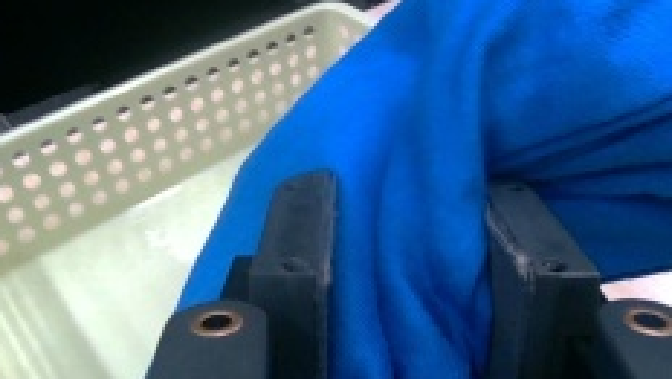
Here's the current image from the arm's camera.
- closer to viewer the surface at (114, 33) vs the surface at (476, 151): surface at (476, 151)
- estimated depth of the surface at (201, 151) (mm): 411
- farther one between the surface at (172, 224) and the surface at (244, 368): surface at (172, 224)
- the surface at (650, 368) depth (from camera) (mm): 61
